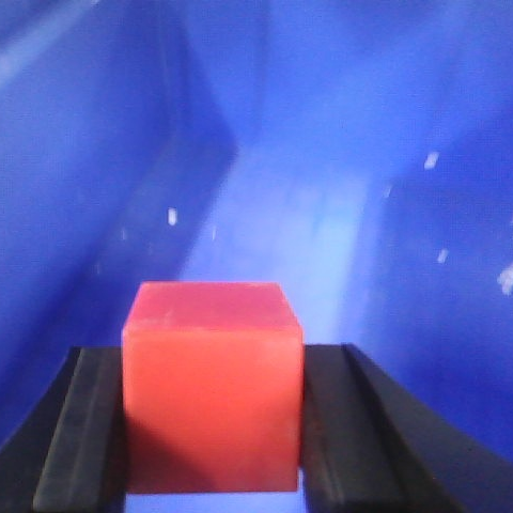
[request] With the large blue bin at (x=72, y=152) as the reference, is the red block at (x=214, y=350) to its left or right in the image?
[reply] right
[request] The red block at (x=214, y=350) is fixed. To meet it, should the large blue bin at (x=72, y=152) go farther from the camera or closer to the camera? Reply with one of those two words.
[reply] closer
[request] Looking at the gripper camera image, is the red block at (x=214, y=350) wider than 48 millimetres?
[reply] nope
[request] For reaching the large blue bin at (x=72, y=152), does the red block at (x=214, y=350) go up or down in the picture?
[reply] up
